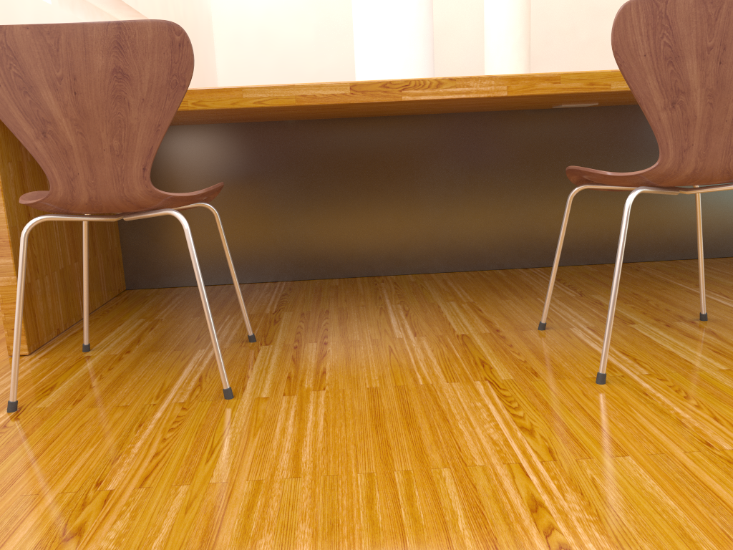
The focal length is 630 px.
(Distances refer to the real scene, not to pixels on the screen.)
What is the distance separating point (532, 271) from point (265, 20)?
6.10 m

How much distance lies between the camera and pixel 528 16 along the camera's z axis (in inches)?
230

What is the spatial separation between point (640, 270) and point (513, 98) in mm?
951

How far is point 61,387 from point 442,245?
1357 millimetres

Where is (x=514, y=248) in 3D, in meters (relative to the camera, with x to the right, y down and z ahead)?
(0.53, -0.09, 2.28)

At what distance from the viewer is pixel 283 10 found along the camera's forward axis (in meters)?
7.30

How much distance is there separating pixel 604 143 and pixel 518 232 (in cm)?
43

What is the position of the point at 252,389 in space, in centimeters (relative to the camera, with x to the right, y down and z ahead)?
(-23, 23, 126)

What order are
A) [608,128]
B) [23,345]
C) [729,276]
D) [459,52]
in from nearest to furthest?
[23,345] → [729,276] → [608,128] → [459,52]

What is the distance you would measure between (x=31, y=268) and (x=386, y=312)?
36.2 inches

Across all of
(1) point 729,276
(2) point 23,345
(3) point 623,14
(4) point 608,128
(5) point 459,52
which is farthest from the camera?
(5) point 459,52

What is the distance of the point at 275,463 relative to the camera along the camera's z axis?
96cm

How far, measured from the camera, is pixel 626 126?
7.27 ft

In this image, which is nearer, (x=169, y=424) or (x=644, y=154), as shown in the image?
(x=169, y=424)

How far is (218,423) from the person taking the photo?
43.6 inches

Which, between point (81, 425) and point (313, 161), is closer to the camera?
point (81, 425)

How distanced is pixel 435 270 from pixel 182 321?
3.03ft

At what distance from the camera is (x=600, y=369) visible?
3.95 ft

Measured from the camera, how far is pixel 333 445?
3.30 feet

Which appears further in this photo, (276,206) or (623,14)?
(276,206)

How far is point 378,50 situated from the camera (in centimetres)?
324

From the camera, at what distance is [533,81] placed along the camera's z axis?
1.47 meters

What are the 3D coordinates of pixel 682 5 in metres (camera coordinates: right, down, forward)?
(0.53, -0.46, 1.07)
